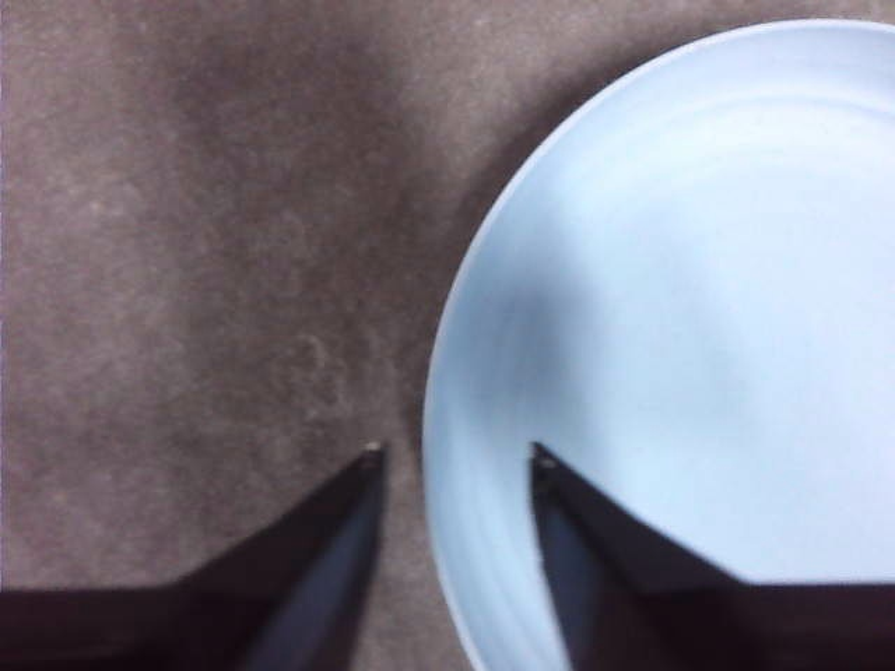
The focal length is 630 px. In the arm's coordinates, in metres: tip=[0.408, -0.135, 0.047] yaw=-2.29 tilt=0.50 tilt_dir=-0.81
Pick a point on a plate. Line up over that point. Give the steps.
Plate: pixel (669, 313)
Where the gripper would land: (453, 458)
Gap right in the picture ≈ 0.058 m
Gap up in the picture ≈ 0.038 m
Picture right, in the arm's axes = (cos(yaw), sin(yaw)) = (cos(-2.29), sin(-2.29)) = (-0.659, -0.752)
Picture up, in the arm's axes = (-sin(yaw), cos(yaw)) = (0.752, -0.659)
Move = gap right × picture right + gap up × picture up = 0.058 × (-0.659, -0.752) + 0.038 × (0.752, -0.659) = (-0.010, -0.069) m
Target = tip + move = (0.408, -0.135) + (-0.010, -0.069) = (0.398, -0.204) m
Distance to move = √((-0.010)² + (-0.069)²) = 0.070 m
Lined up before the move (within 0.02 m)? 0.070 ≥ 0.02, so no
